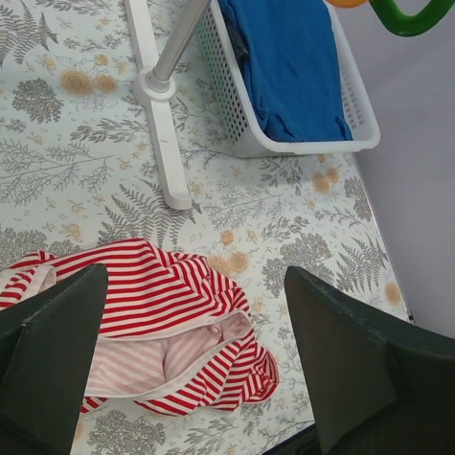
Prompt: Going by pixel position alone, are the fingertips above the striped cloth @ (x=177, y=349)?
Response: Yes.

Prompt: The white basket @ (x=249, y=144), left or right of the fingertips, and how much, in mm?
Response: 71 mm right, more or less.

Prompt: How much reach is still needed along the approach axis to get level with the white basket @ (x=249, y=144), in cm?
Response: I'd say 34.5 cm.

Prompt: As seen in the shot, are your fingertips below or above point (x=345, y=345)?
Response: The fingertips appear above point (x=345, y=345) in the shot.

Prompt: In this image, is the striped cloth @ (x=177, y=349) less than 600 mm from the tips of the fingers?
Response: Yes

